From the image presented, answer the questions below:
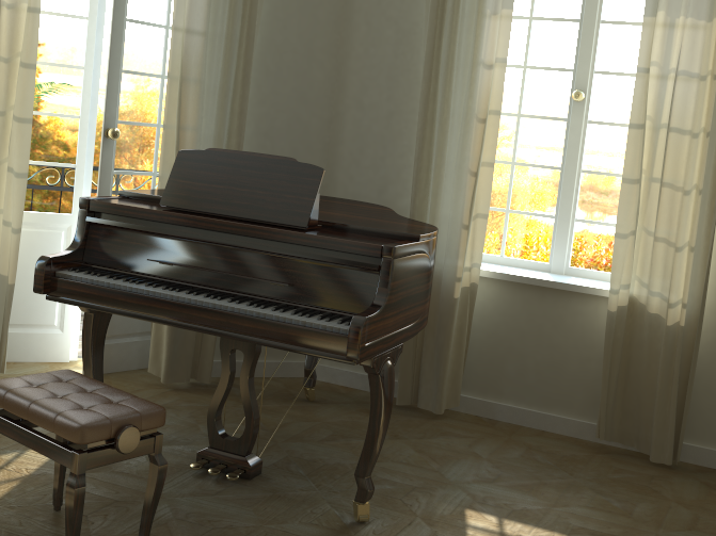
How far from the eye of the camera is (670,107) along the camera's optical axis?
484 cm

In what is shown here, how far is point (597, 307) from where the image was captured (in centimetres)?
527

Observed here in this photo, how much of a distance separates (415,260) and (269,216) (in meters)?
0.63

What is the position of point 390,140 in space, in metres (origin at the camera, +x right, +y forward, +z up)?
(0.19, 5.65, 0.77)

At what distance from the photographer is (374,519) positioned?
3.95m

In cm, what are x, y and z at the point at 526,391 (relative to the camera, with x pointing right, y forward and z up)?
(97, 547, -71)

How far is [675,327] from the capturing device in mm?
4927

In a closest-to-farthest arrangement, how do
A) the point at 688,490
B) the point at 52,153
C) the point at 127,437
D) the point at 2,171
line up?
the point at 127,437 < the point at 688,490 < the point at 2,171 < the point at 52,153

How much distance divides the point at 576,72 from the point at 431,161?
100 centimetres

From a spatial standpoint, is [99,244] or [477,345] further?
[477,345]

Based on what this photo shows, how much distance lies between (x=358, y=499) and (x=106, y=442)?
1.18m

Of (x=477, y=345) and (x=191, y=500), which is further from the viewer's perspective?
(x=477, y=345)

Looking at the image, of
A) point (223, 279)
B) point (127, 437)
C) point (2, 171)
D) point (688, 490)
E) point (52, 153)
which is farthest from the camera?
point (52, 153)

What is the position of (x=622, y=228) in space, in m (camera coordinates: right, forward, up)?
(1.40, 5.00, 0.21)

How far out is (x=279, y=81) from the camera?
562 cm

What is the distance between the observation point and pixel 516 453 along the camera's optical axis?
16.4 ft

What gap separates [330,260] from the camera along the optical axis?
3.71 metres

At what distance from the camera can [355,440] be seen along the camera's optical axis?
491cm

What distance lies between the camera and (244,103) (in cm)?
534

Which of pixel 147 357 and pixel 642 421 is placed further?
pixel 147 357

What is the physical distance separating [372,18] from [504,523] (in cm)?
306

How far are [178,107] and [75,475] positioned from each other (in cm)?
262

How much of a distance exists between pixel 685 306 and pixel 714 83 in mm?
1142
